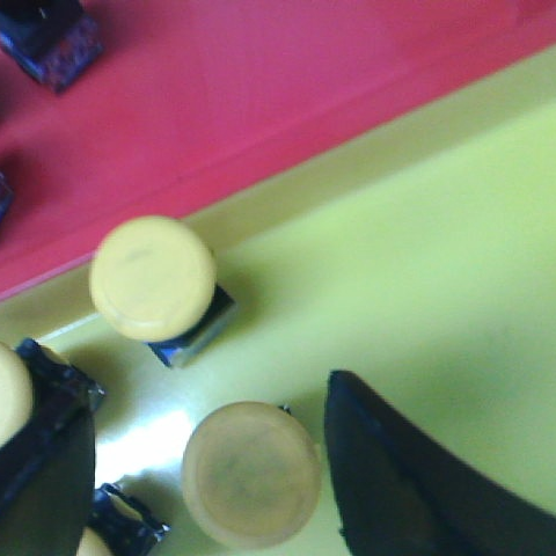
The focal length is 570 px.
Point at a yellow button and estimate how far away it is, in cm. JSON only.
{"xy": [153, 271], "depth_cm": 17.1}
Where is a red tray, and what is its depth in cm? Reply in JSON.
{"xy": [206, 97], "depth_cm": 26.7}
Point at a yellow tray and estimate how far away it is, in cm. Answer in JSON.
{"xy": [410, 260], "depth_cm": 23.9}
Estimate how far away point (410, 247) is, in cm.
24.0
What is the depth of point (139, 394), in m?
0.237
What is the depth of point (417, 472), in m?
0.077
